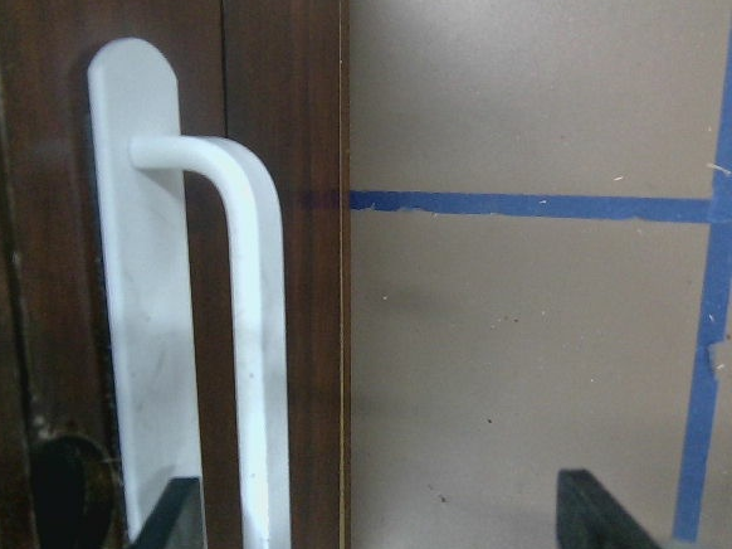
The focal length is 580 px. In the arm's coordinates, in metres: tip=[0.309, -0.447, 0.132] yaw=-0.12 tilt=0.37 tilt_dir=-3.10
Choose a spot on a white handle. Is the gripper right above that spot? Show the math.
White handle: pixel (144, 155)
Spot straight below the gripper: (456, 351)
Error right in the image ≈ -0.044 m
Error up in the image ≈ 0.089 m
Image right, in the arm's axes = (cos(yaw), sin(yaw)) = (cos(-0.12), sin(-0.12)) = (0.993, -0.120)
Image up, in the arm's axes = (-sin(yaw), cos(yaw)) = (0.120, 0.993)
Move = error right * image right + error up * image up = -0.044 * (0.993, -0.120) + 0.089 * (0.120, 0.993) = (-0.033, 0.094) m
New position = tip + move = (0.309, -0.447) + (-0.033, 0.094) = (0.276, -0.353) m
Distance to move = sqrt((-0.033)^2 + 0.094^2) = 0.100 m
Lined up (within 0.02 m)? 0.100 >= 0.02, so no
